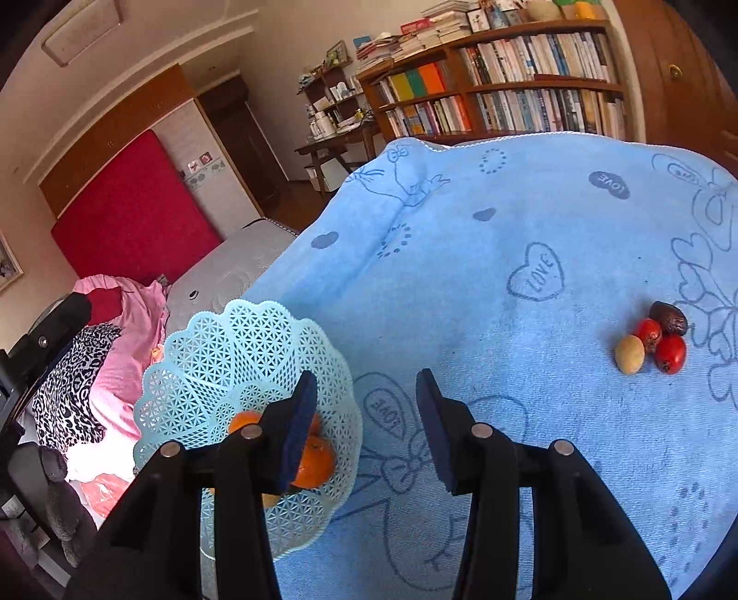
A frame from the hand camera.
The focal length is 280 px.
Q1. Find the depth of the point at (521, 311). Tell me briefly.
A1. Depth: 0.218 meters.

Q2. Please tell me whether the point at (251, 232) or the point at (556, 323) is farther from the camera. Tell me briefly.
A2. The point at (251, 232) is farther.

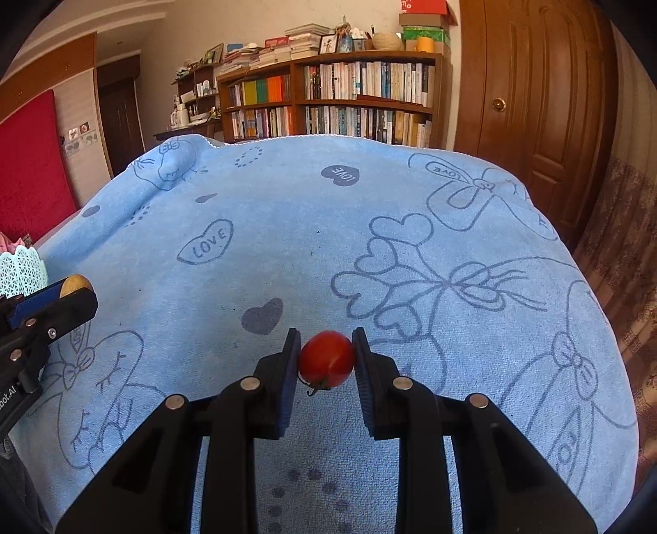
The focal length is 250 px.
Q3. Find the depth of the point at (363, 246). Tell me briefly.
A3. Depth: 0.249 meters.

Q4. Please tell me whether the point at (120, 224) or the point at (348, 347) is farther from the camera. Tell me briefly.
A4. The point at (120, 224) is farther.

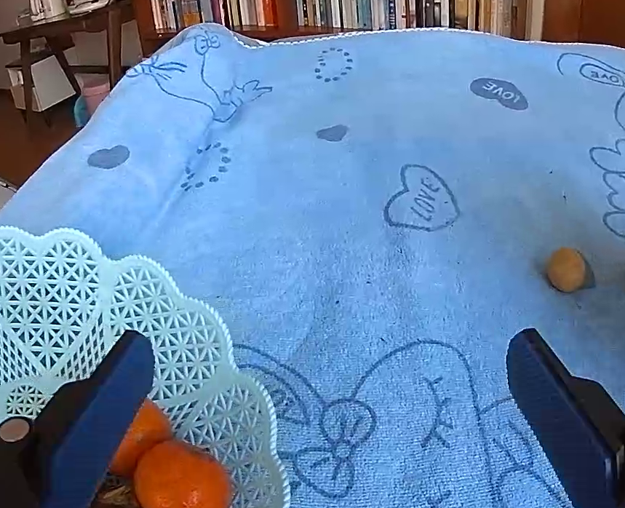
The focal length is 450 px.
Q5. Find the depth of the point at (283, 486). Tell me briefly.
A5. Depth: 0.151 meters.

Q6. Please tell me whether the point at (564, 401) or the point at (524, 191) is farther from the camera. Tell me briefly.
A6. The point at (524, 191) is farther.

